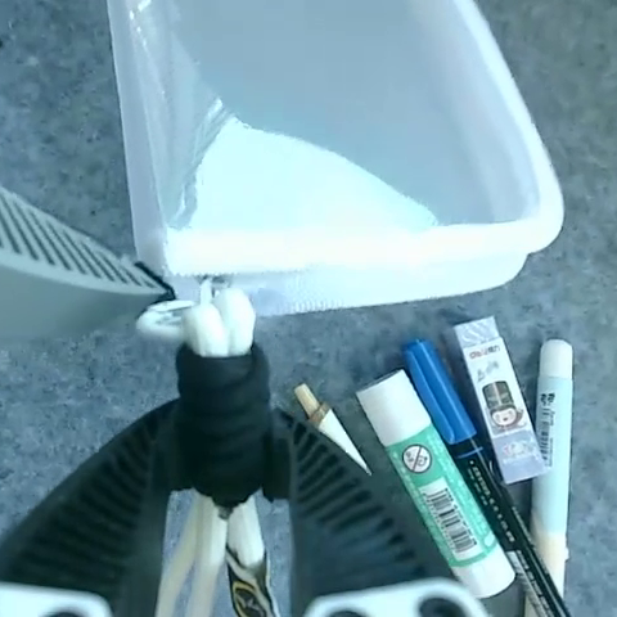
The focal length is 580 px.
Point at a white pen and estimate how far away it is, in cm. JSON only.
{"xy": [555, 384], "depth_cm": 21.8}
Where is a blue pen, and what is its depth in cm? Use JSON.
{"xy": [429, 378], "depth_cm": 21.4}
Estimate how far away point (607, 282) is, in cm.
23.9
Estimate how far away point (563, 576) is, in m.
0.209
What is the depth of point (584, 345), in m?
0.233
